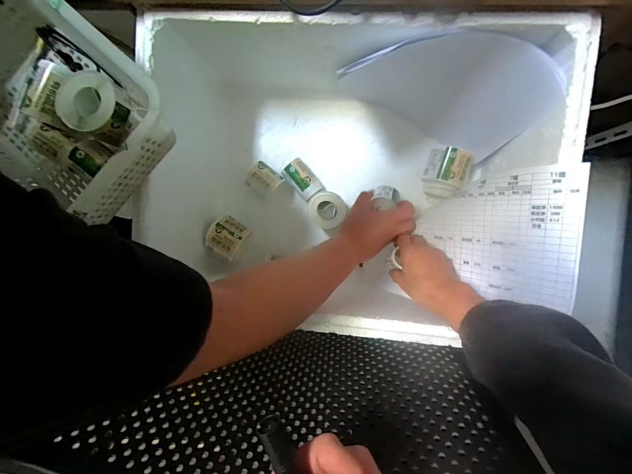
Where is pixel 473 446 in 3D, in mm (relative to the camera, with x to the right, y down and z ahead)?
(139, 185, 262)

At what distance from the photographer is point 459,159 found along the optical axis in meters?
0.487

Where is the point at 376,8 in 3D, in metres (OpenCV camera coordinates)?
(0.069, -0.263, 0.341)

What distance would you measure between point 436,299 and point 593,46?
0.336m

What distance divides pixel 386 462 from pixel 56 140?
489 mm

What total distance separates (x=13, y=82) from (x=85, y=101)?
185 millimetres

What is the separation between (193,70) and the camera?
512mm

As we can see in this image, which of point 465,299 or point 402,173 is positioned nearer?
point 465,299

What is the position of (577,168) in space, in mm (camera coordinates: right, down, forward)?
(294, -77, 334)

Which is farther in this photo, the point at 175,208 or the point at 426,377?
the point at 175,208

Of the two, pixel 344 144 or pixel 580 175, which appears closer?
pixel 580 175

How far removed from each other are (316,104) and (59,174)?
1.388 ft

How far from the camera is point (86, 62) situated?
15.23 inches

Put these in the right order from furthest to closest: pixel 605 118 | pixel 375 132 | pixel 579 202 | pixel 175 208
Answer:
1. pixel 605 118
2. pixel 375 132
3. pixel 175 208
4. pixel 579 202

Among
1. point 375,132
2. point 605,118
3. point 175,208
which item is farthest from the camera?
point 605,118

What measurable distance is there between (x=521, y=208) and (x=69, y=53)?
61.6cm

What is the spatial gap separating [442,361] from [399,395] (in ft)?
0.246

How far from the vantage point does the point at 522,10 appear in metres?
0.329

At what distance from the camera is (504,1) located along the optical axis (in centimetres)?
31.8

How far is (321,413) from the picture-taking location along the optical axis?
0.327m

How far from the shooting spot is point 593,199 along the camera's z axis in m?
0.870

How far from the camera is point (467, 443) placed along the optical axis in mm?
265

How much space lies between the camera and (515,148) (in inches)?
17.30
